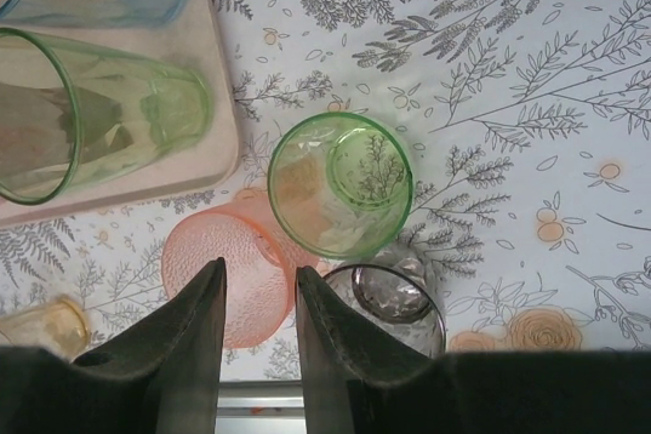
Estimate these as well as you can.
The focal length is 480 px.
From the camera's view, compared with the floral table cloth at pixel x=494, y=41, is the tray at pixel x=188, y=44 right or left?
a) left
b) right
a) left
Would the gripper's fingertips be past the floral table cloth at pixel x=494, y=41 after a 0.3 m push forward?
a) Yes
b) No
a) Yes
